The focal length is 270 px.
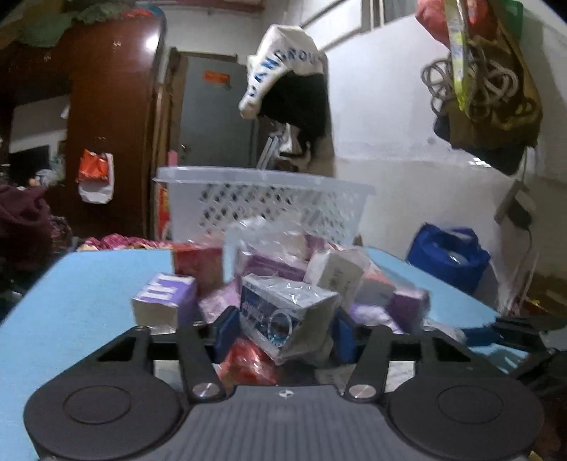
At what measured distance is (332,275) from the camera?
0.161 metres

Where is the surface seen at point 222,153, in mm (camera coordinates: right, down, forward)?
(-624, -1001, 2522)

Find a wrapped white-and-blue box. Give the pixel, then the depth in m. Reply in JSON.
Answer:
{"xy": [283, 312], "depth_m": 0.127}

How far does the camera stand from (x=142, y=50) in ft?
5.163

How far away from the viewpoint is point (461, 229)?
0.664 metres

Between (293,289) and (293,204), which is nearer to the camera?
(293,289)

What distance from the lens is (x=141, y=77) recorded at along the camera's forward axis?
1.677 metres

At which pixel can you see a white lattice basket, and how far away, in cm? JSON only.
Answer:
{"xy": [269, 202], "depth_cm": 28.8}

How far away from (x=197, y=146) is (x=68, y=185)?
134.4 cm

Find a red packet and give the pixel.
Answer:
(247, 361)

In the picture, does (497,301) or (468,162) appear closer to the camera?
(497,301)

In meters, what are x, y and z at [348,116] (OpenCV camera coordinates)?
(0.322, -0.661, 1.145)

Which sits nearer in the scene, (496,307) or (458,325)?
(458,325)

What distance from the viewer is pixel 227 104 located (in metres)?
2.359

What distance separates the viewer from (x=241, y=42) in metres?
2.286

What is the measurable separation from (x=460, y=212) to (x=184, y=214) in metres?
0.773

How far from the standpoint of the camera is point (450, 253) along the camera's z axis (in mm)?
682

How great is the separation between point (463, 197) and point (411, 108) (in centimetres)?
39.9

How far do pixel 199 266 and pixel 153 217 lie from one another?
2.370 metres

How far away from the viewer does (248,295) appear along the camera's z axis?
146mm
